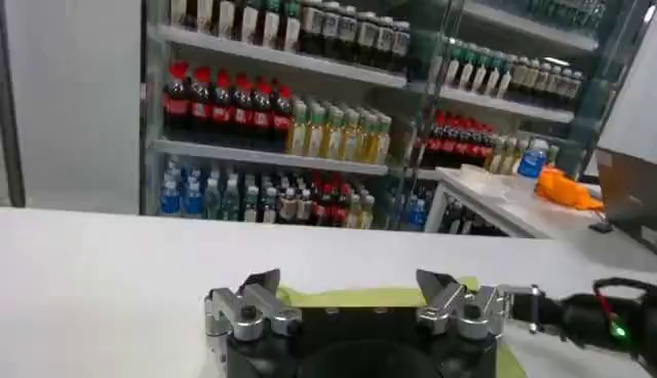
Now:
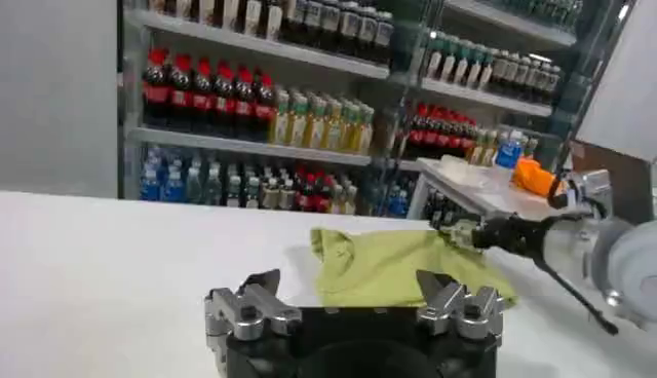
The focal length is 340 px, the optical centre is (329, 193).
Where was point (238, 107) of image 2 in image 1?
[256, 118]
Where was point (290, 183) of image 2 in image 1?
[307, 193]
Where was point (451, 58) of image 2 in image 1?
[469, 65]
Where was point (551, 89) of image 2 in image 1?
[573, 95]
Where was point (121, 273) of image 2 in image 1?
[151, 292]
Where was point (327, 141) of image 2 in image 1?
[344, 151]
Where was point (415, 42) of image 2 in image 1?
[432, 51]
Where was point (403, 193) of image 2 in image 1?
[421, 202]
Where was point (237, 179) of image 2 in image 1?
[255, 189]
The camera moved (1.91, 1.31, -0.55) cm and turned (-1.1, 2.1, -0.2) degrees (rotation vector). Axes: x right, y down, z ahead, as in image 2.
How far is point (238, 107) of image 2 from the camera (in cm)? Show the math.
Same point in image 1: (256, 118)
Lens distortion: small
With the camera's turn undone = (256, 118) rotated by (1.1, -2.1, 0.2) degrees = (243, 110)
Disparity in x = 243 - 238 = 5 px, too small to triangulate
Estimated depth: about 120.1 cm
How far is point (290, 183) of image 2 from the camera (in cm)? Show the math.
Same point in image 1: (307, 193)
Lens distortion: small
With the camera's turn undone = (307, 193) rotated by (1.1, -2.1, 0.2) degrees = (294, 186)
Disparity in x = 294 - 290 = 4 px, too small to triangulate
Estimated depth: about 136.6 cm
